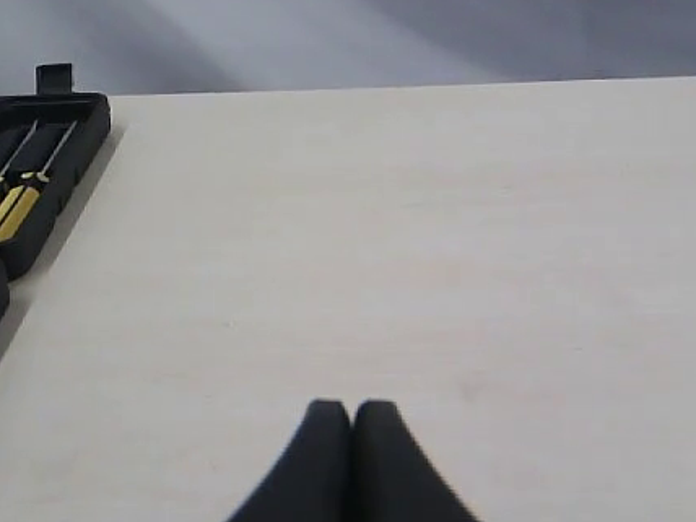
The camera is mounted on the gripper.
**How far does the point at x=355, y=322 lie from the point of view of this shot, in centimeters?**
41.7 cm

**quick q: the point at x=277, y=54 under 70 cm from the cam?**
no

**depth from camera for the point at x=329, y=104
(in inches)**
25.6 in

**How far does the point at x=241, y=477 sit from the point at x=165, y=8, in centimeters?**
67.7 cm

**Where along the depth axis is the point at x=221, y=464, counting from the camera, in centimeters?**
34.2 cm

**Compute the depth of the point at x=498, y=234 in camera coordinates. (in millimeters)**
480 mm

